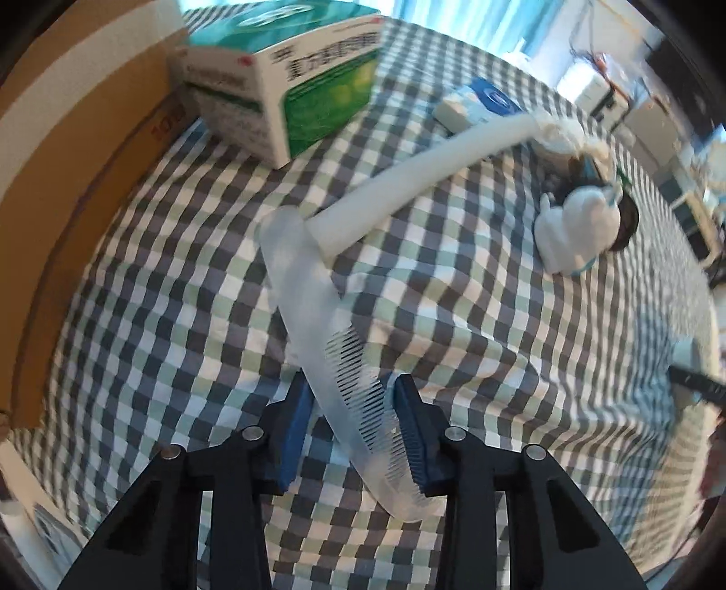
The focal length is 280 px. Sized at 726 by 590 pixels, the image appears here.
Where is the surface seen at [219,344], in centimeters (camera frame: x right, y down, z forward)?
(-5.9, 1.5, 11.0)

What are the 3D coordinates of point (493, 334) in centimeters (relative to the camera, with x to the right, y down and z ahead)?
(6.6, 1.2, 12.1)

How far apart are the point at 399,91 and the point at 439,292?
0.504 ft

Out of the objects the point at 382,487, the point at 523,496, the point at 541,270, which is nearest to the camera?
the point at 523,496

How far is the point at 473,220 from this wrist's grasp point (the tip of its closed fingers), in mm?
104

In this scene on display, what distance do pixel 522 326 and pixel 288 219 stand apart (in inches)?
5.03

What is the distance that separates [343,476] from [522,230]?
6.39 inches

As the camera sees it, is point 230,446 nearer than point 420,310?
Yes

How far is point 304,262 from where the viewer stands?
0.391 feet

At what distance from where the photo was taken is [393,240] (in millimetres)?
131

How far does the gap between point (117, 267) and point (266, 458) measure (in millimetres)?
132

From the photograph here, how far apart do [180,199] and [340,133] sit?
0.320ft

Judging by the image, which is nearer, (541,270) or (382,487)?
(382,487)

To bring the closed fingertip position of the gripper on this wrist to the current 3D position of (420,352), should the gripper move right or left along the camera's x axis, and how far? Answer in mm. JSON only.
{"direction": "right", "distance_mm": 28}

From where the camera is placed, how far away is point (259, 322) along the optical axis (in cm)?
11.4

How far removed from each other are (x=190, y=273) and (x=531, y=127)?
0.23 metres

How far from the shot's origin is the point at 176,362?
10.7 cm

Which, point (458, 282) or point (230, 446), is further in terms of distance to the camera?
point (458, 282)

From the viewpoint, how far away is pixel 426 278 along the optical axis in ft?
0.40

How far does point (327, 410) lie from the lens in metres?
0.10

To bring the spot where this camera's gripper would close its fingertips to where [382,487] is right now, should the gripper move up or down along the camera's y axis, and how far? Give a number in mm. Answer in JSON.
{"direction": "down", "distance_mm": 40}

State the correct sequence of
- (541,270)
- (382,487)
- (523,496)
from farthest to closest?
1. (541,270)
2. (382,487)
3. (523,496)

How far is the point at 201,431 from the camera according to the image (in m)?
0.10

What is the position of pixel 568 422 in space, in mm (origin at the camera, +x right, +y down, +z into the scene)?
(118, 62, 112)

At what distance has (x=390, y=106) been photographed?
0.491ft

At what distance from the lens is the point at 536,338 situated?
125 mm

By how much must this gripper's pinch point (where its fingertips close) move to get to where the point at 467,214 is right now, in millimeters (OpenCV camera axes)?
(61, -85, 5)
